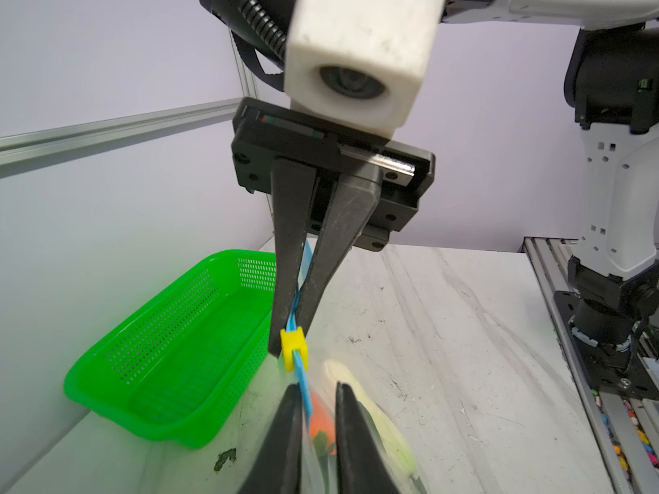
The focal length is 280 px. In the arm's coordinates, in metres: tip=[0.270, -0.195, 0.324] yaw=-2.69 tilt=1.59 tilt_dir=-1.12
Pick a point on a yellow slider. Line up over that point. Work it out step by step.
Yellow slider: pixel (294, 348)
Going straight down, the gripper lands: below the image
Offset right in the image ≈ -0.010 m
Offset up in the image ≈ 0.023 m
Image right, in the arm's axes = (cos(yaw), sin(yaw)) = (cos(-2.69), sin(-2.69)) = (-0.900, -0.436)
Image up, in the arm's axes = (-sin(yaw), cos(yaw)) = (0.436, -0.900)
Move = offset right * image right + offset up * image up = -0.010 * (-0.900, -0.436) + 0.023 * (0.436, -0.900) = (0.019, -0.016) m
New position = tip + move = (0.270, -0.195) + (0.019, -0.016) = (0.289, -0.211) m
Distance to move = sqrt(0.019^2 + (-0.016)^2) = 0.025 m
Lined up before moving (within 0.02 m)? 0.025 >= 0.02, so no
